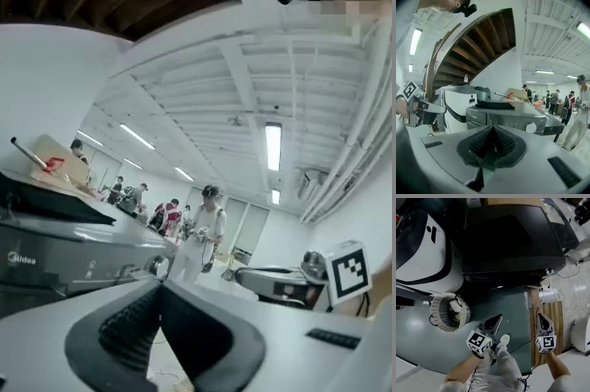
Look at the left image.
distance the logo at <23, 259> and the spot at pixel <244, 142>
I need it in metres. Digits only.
3.30

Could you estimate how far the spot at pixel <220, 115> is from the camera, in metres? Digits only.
2.57

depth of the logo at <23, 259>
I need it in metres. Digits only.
0.16

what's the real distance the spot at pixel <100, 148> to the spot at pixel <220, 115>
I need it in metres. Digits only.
3.48

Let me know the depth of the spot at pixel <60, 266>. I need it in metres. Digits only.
0.22

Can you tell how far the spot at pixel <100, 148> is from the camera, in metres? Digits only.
4.13

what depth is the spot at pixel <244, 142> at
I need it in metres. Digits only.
3.04

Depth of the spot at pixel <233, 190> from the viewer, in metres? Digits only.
5.15

